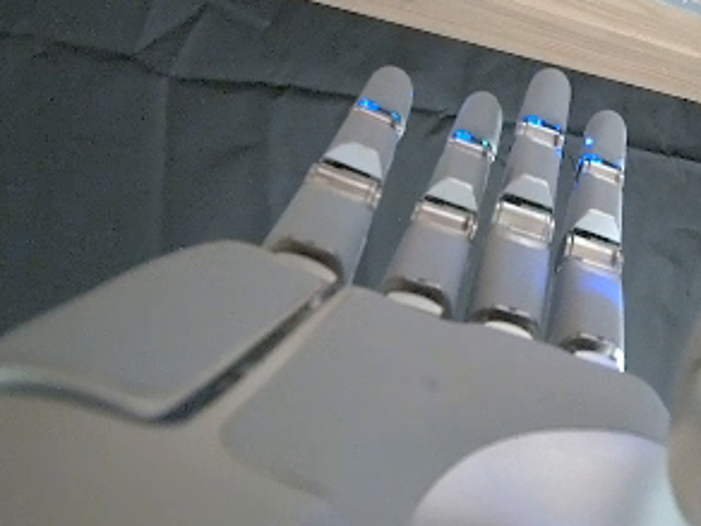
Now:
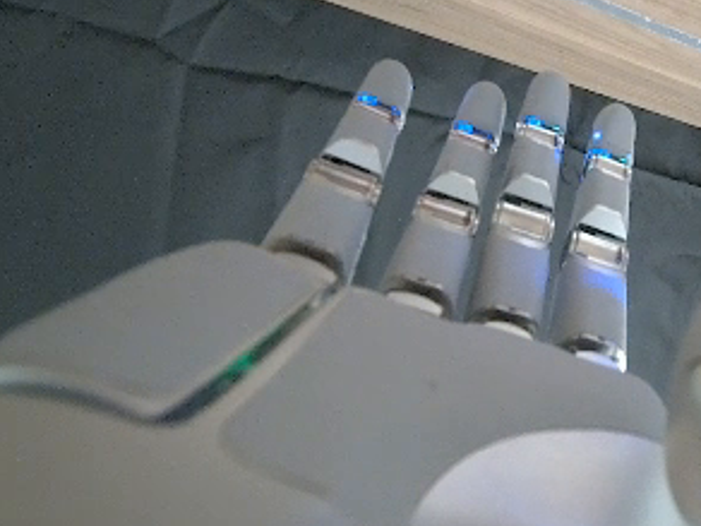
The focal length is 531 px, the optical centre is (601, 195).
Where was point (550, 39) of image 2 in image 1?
[535, 16]
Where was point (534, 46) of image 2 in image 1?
[518, 26]
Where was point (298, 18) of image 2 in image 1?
[277, 21]
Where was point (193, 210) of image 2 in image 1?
[186, 224]
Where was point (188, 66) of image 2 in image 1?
[169, 78]
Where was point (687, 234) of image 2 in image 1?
[682, 208]
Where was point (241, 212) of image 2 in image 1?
[234, 216]
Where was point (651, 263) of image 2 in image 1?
[648, 240]
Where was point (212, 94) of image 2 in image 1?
[196, 105]
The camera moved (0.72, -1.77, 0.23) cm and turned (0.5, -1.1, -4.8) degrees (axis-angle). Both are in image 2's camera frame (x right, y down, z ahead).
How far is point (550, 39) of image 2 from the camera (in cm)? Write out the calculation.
Match in image 1: (535, 16)
Lens distortion: small, but non-square pixels can throw off triangulation
Depth ≈ 43.5 cm
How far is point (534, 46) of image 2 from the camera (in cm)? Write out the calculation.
Match in image 1: (518, 26)
Lens distortion: small, but non-square pixels can throw off triangulation
Depth ≈ 47.0 cm
